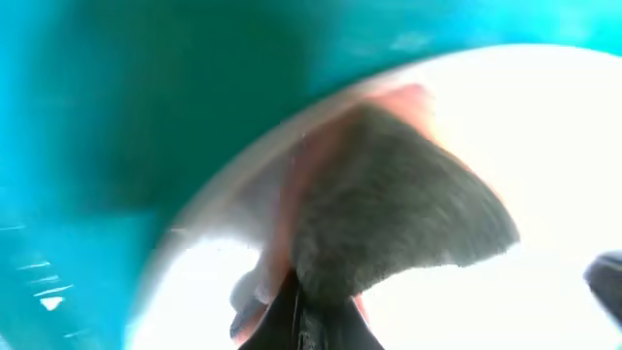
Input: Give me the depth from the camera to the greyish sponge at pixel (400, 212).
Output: 4.0 in
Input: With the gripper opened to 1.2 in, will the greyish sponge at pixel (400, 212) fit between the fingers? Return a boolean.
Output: false
